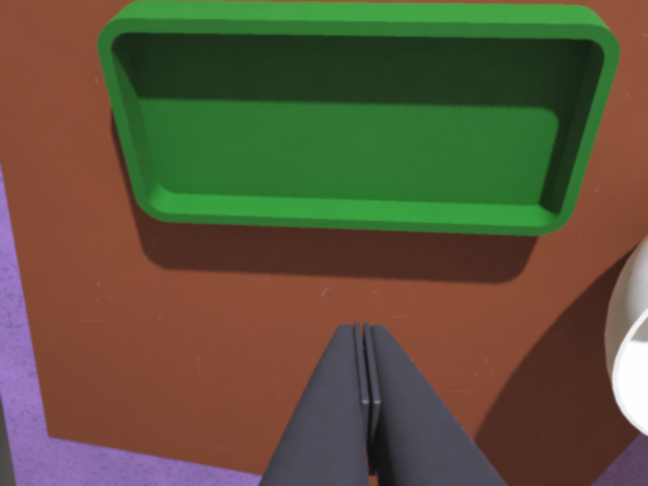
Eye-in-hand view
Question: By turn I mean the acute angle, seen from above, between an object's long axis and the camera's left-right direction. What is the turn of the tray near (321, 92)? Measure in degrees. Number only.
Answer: 1

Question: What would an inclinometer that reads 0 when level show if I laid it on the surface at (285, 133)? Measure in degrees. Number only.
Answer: 0

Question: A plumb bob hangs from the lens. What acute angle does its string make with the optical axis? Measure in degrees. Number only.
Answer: 39

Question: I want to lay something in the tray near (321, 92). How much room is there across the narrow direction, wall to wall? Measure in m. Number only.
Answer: 0.070

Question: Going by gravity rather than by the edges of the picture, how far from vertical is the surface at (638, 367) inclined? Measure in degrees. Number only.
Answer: 25

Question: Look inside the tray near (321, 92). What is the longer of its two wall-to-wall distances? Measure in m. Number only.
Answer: 0.154

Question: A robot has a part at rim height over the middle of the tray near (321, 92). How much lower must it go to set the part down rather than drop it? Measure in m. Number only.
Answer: 0.013

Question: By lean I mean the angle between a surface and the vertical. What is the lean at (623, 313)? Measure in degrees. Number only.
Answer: 7

